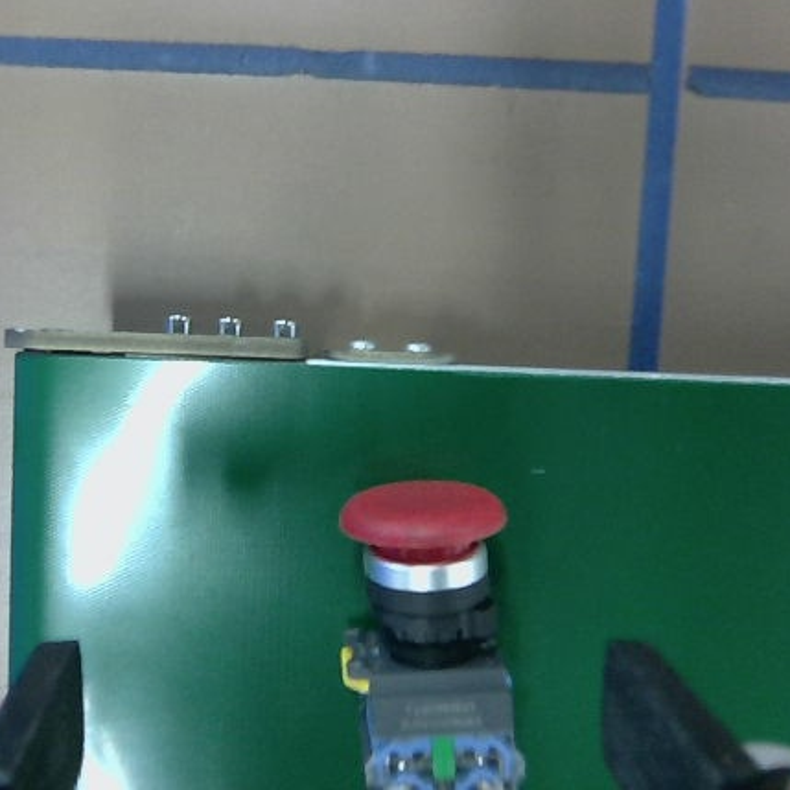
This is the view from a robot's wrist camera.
[INFO] the red button @ (x=417, y=522) camera depth: 8.5 in
[INFO] lateral and vertical TCP move to the red button @ (x=417, y=522): 0.8 in right, 0.3 in up
